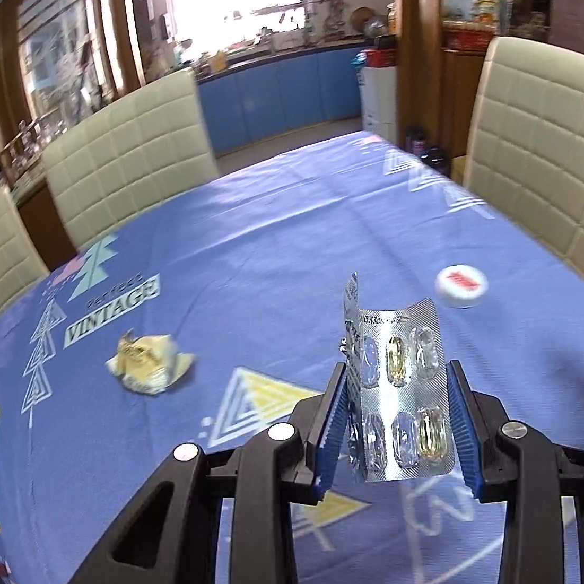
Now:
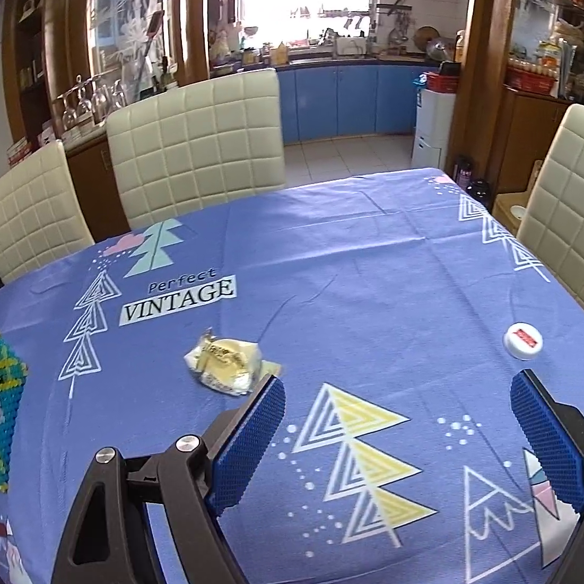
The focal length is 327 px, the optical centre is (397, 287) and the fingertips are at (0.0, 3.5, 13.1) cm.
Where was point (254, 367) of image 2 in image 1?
[170, 362]
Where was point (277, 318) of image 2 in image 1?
[194, 307]
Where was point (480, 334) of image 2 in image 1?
[409, 286]
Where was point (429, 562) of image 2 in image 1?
[370, 566]
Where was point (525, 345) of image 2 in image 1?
[463, 289]
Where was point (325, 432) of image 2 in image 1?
[239, 421]
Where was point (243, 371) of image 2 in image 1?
[158, 367]
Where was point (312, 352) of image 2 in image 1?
[226, 336]
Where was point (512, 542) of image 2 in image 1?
[473, 536]
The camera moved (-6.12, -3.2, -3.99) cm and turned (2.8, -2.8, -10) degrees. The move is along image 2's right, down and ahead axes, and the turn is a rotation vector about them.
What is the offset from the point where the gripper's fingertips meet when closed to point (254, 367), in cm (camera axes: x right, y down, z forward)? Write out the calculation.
In image 1: (170, 362)
Lens distortion: too large to triangulate
Depth ≈ 26.7 cm
Right of the camera ≈ -12.8 cm
Down from the camera ≈ 7.2 cm
From the fingertips = (right, down, depth) - fingertips = (-12.8, 7.2, 26.7) - (0.0, 3.5, 13.1) = (-12.8, 3.7, 13.6) cm
Between the fingers? no
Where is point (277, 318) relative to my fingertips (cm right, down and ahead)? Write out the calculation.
In image 1: (194, 307)
Lens distortion: too large to triangulate
Depth ≈ 32.3 cm
Right of the camera ≈ -12.5 cm
Down from the camera ≈ 3.2 cm
From the fingertips = (right, down, depth) - fingertips = (-12.5, 3.2, 32.3) - (0.0, 3.5, 13.1) = (-12.5, -0.3, 19.2) cm
Between the fingers? no
